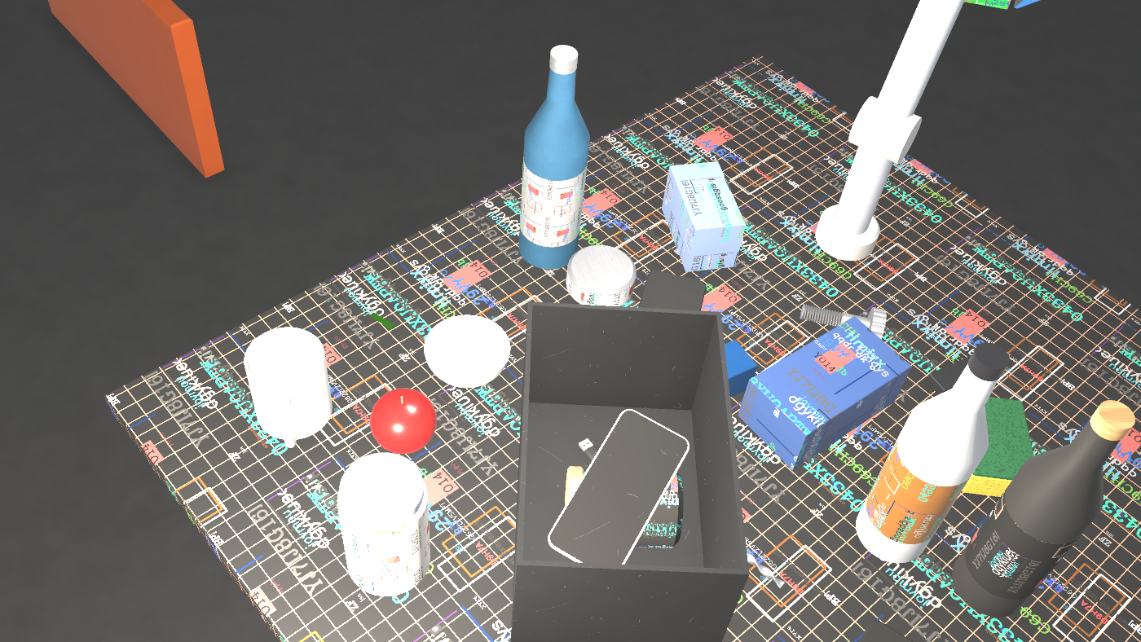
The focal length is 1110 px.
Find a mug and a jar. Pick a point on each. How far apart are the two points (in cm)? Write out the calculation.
Mug: pixel (285, 367), depth ≈ 124.1 cm
Jar: pixel (385, 524), depth ≈ 99.8 cm
Gap in the image plane ≈ 20.0 cm
Depth gap = 124.1 - 99.8 = 24.3 cm
Distance = sqrt(gap in the image plane^2 + depth gap^2) = sqrt(20.0^2 + 24.3^2) = 31.5 cm
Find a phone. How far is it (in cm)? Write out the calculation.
Position in the image: (619, 491)
Opposite edges: (585, 473), (653, 513)
Apparent size = sqrt((653 - 585)^2 + (513 - 473)^2) = 79 px
True size ≈ 7.7 cm
Distance from the camera = focal length * true size / apparent size = 1110 * 7.7 / 79 = 108.2 cm
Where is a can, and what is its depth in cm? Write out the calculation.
Position in the image: (601, 276)
Opposite edges: (567, 273), (635, 277)
Apparent size = sqrt((635 - 567)^2 + (277 - 273)^2) = 68 px
True size ≈ 8.3 cm
Distance from the camera = focal length * true size / apparent size = 1110 * 8.3 / 68 = 135.5 cm
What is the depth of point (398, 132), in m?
2.508
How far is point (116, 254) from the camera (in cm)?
220.6
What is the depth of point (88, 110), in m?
2.479
